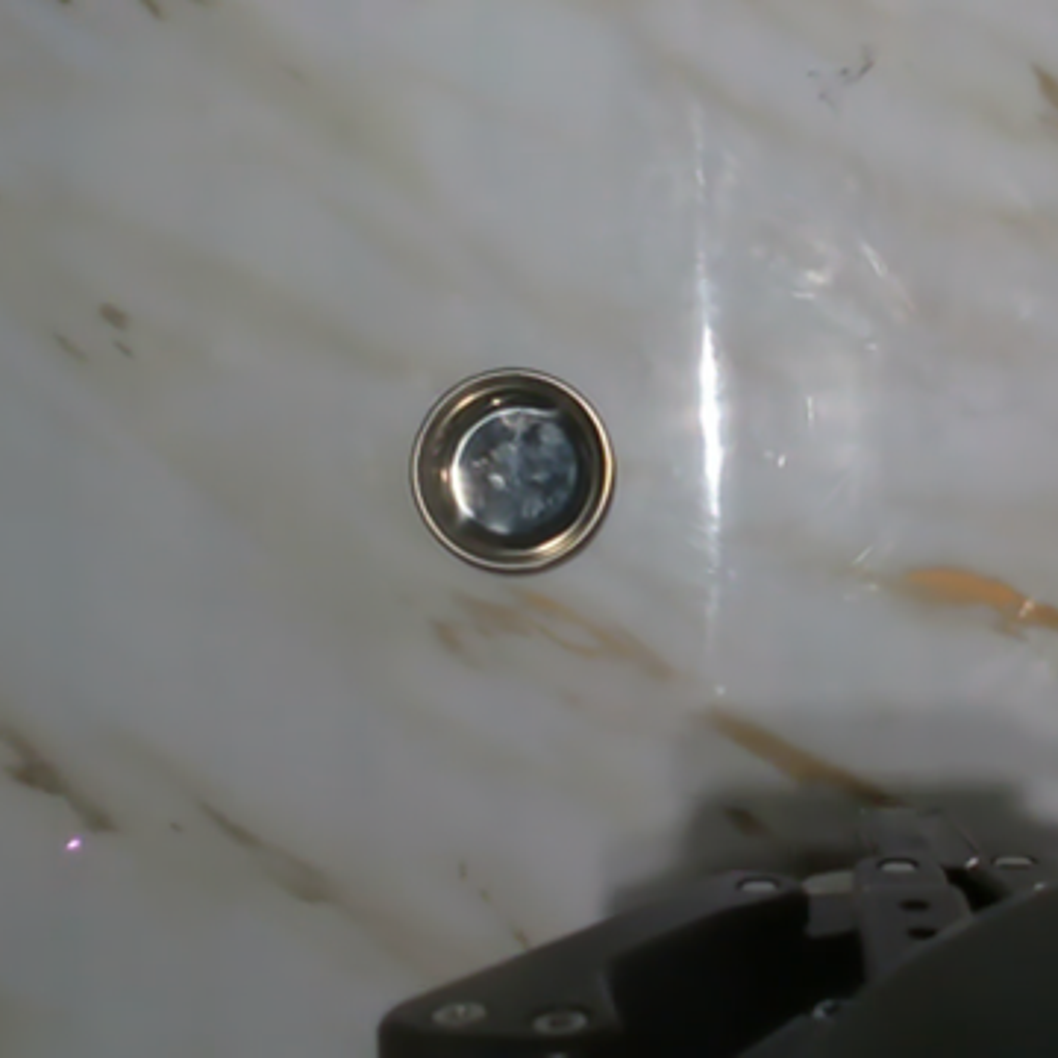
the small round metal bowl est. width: 0.06 m
